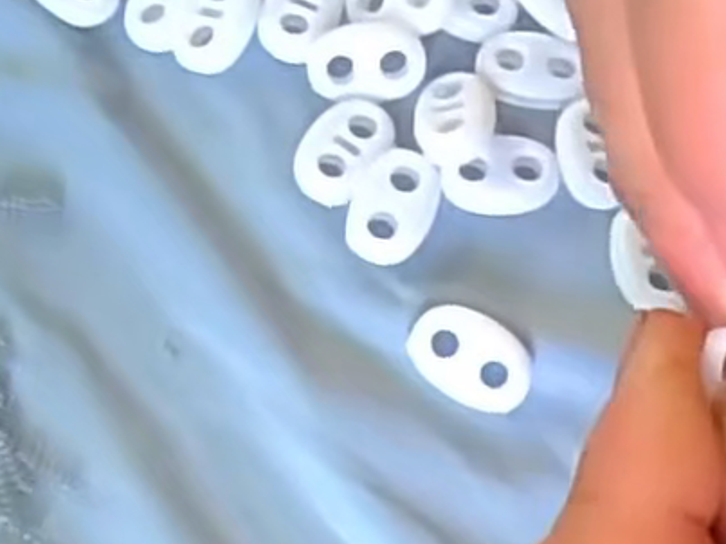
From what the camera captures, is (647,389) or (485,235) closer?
(647,389)

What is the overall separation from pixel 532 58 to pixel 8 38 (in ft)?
0.332

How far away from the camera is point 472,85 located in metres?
0.236

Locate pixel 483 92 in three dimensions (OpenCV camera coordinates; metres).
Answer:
(0.023, -0.034, 0.236)

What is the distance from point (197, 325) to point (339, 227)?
3.1 cm

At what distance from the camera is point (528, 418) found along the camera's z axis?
22.1 cm

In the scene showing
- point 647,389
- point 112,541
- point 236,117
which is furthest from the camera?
point 236,117

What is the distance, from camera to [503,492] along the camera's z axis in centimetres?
21.6

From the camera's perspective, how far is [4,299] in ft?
0.743

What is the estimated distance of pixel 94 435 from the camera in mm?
220

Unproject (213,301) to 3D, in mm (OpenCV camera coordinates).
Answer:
(-27, 5, 226)

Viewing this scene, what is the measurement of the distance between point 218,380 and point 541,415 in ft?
0.189

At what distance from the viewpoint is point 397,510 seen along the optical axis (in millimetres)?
212

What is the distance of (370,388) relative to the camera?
8.70 inches

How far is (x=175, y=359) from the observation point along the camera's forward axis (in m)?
0.226

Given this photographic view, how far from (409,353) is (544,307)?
2.6 cm

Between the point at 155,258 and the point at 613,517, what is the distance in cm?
12.9

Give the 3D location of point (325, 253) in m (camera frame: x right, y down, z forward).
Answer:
(-0.007, -0.003, 0.229)

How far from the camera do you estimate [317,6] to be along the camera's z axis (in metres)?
0.243

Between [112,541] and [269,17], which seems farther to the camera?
[269,17]

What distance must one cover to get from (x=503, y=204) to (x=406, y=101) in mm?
28

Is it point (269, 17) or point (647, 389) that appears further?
point (269, 17)

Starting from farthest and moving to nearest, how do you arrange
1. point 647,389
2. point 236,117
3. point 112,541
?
point 236,117, point 112,541, point 647,389
